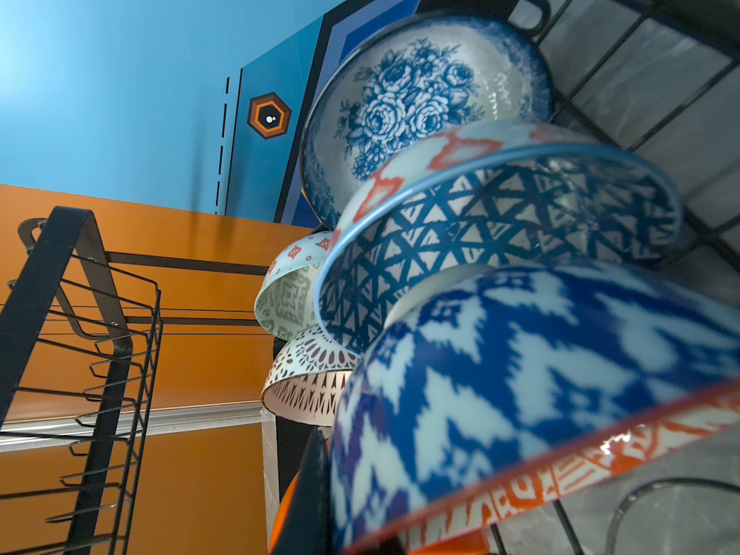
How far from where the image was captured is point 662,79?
13.1 cm

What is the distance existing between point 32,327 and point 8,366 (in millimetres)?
20

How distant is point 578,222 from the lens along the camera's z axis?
0.430 feet

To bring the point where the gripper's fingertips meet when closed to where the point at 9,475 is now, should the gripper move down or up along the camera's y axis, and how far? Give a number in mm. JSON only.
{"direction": "down", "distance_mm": 334}

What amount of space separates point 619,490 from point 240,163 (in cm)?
38.7

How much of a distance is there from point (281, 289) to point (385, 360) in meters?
0.193

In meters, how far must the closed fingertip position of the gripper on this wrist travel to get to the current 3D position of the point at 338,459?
0.029

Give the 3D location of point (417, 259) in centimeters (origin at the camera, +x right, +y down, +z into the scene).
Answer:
(2.4, -0.9, 16.6)

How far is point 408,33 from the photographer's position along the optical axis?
13.6 centimetres

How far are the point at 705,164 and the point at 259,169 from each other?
1.176ft

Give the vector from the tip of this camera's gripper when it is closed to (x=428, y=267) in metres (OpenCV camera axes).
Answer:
(0.041, -0.053, 0.074)

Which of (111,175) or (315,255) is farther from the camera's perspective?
(111,175)

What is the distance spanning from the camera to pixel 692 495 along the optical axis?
0.390 feet

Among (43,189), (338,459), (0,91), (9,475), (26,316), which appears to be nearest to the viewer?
(338,459)

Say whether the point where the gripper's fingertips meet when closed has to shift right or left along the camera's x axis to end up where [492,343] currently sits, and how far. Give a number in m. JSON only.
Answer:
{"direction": "right", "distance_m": 0.033}

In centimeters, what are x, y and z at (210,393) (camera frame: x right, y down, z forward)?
(-40.1, 27.0, 74.4)

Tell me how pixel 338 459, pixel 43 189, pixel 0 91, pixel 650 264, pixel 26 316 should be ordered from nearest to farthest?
pixel 338 459 → pixel 650 264 → pixel 26 316 → pixel 0 91 → pixel 43 189

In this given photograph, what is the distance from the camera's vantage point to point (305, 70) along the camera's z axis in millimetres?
302

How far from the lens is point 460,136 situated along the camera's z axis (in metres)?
0.086

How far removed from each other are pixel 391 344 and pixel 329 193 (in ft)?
0.404

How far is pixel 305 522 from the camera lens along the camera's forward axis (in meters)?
0.061

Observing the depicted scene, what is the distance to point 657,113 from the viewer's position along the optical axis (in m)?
0.132

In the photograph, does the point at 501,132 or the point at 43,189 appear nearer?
the point at 501,132

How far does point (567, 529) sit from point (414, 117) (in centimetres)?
19.8

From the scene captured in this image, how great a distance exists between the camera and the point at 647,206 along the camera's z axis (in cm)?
9.8

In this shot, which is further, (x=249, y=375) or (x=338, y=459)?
(x=249, y=375)

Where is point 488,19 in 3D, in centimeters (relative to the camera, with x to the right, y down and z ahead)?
(4.1, -8.6, 11.3)
